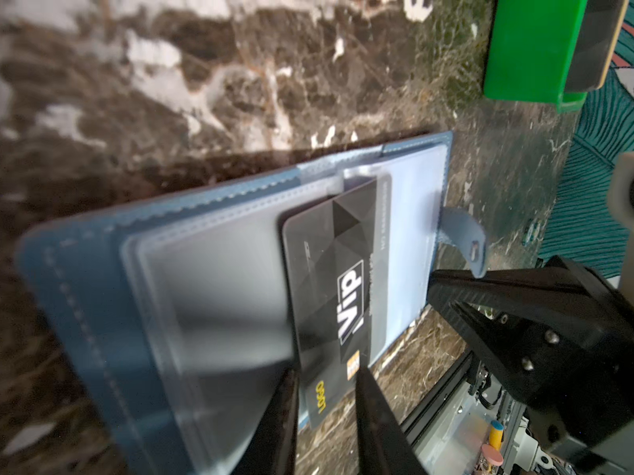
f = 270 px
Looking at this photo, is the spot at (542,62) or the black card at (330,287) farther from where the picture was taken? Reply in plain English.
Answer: Depth comparison of the spot at (542,62) and the black card at (330,287): the farther is the spot at (542,62).
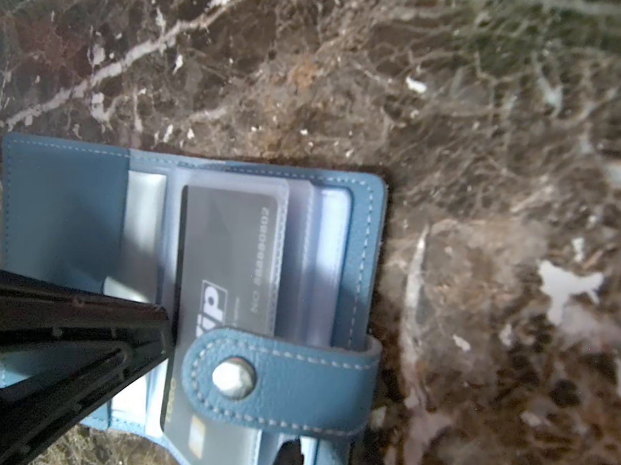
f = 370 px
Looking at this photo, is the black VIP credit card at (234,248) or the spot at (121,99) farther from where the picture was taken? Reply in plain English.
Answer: Depth comparison of the black VIP credit card at (234,248) and the spot at (121,99): the farther is the spot at (121,99).
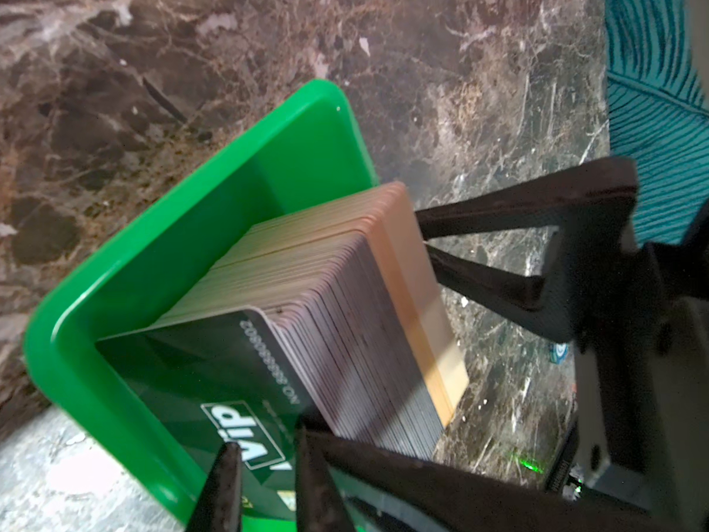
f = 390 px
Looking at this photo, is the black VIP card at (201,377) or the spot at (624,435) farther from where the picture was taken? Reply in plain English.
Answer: Depth comparison of the black VIP card at (201,377) and the spot at (624,435): the farther is the spot at (624,435).
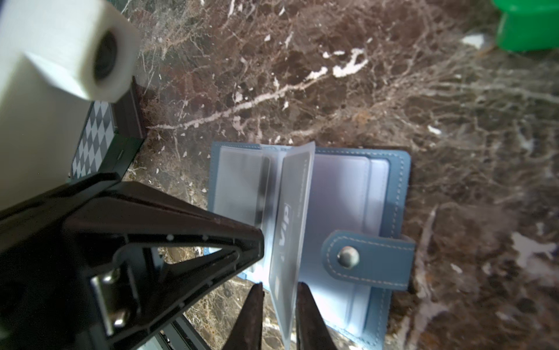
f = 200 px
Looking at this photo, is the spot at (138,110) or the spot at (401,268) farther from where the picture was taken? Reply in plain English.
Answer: Depth comparison of the spot at (138,110) and the spot at (401,268): the farther is the spot at (138,110).
